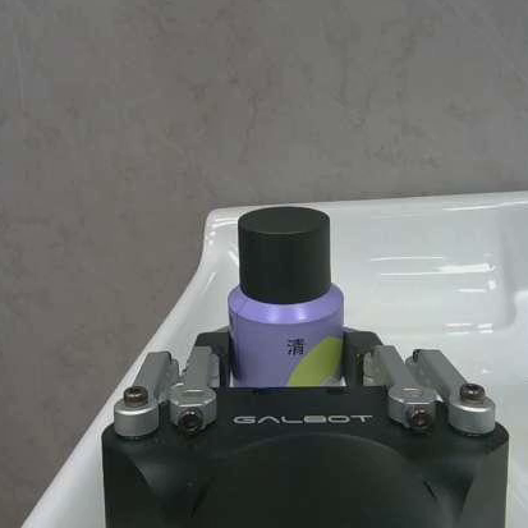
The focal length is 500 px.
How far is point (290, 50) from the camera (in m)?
0.366
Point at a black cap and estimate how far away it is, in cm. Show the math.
Pixel: (281, 239)
Edges: (240, 256), (329, 254)
Size in pixels = sqrt((329 - 240)**2 + (256 - 254)**2) = 89 px
Real size ~ 3.3 cm
Depth = focal length * real size / size in pixels = 500 * 3.3 / 89 = 18.5 cm
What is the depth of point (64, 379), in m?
0.504
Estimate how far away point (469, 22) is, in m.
0.341
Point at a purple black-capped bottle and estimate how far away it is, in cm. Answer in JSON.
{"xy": [285, 303], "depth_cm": 18.5}
